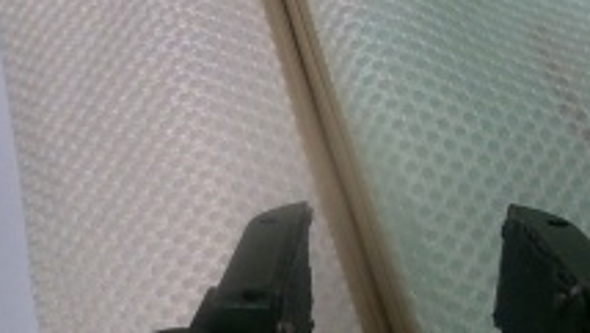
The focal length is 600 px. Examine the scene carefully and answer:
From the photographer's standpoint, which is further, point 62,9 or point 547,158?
point 62,9

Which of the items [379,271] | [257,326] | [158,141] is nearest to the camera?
[257,326]

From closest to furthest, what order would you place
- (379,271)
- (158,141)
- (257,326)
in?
(257,326), (379,271), (158,141)

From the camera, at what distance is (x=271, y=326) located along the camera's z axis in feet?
0.238

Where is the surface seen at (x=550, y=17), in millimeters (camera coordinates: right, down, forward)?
(70, -41, 163)

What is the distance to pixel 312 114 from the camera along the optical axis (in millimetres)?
166

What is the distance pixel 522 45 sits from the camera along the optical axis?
16.2 centimetres

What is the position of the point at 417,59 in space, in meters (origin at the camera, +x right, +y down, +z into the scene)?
(0.034, -0.029, 0.165)

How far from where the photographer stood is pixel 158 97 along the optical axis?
0.173m

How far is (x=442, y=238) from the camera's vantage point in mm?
148

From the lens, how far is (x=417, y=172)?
0.154m

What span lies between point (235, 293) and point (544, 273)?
0.142 ft

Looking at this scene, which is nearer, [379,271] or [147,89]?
[379,271]

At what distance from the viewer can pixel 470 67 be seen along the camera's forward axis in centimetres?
16.2

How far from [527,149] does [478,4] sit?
45mm

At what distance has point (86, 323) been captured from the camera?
0.154 meters

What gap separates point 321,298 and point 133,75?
82mm

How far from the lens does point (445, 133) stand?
0.514ft

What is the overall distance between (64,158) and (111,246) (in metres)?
0.029

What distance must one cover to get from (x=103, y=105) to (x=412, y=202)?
0.089 m

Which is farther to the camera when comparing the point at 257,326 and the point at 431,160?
the point at 431,160

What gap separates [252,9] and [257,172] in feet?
0.163

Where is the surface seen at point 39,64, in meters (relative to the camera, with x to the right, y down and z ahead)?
(-0.072, -0.028, 0.181)
